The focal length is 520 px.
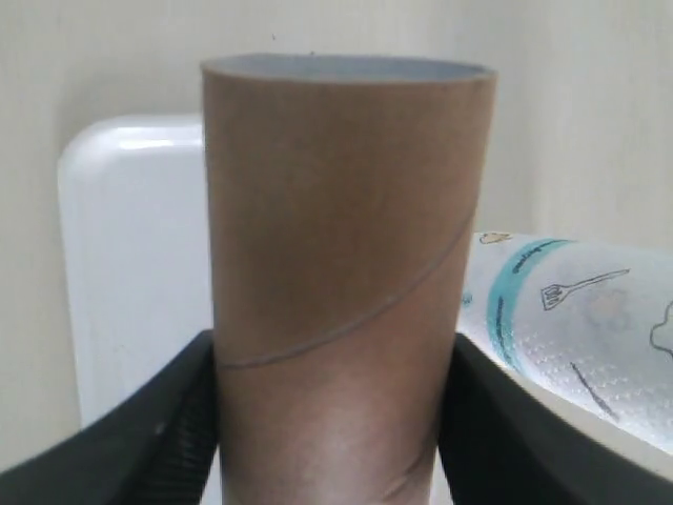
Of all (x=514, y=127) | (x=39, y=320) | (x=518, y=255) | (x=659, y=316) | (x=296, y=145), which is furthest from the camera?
(x=514, y=127)

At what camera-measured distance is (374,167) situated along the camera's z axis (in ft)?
0.230

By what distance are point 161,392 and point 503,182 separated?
29.3 cm

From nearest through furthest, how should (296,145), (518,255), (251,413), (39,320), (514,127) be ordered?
(296,145)
(251,413)
(39,320)
(518,255)
(514,127)

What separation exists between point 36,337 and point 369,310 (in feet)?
0.744

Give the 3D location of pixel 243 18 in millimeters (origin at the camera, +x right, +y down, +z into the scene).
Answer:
(-49, -114, 281)

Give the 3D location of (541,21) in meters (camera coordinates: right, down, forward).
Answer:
(0.137, -0.138, 0.348)

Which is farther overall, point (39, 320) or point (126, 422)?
point (39, 320)

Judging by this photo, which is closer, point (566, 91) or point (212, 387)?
point (212, 387)

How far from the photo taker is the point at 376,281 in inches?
3.05

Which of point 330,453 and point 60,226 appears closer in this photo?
point 330,453

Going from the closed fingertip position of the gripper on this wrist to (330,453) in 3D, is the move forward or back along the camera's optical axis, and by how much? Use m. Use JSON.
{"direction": "back", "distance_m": 0.032}

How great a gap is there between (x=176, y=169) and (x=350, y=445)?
8.25 inches

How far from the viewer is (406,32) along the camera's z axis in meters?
0.313

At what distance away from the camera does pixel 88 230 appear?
25.4cm

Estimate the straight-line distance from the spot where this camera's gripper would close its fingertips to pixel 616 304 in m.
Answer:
0.141

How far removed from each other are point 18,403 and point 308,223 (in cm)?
24.0

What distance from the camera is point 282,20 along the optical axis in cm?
28.9

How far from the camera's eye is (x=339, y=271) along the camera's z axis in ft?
0.248

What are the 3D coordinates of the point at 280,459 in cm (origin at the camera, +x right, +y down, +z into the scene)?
(-0.9, 4.0, 9.0)

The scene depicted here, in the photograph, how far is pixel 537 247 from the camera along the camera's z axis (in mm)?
274

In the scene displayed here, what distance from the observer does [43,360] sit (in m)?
0.249

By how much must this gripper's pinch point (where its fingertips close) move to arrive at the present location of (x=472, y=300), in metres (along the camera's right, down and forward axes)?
(0.077, 0.007, 0.168)

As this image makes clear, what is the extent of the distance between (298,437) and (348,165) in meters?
0.048

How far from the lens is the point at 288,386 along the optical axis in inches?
3.32

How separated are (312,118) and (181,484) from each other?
0.064 metres

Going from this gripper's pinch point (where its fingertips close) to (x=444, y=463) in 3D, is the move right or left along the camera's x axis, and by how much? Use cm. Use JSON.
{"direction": "right", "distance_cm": 2.3}
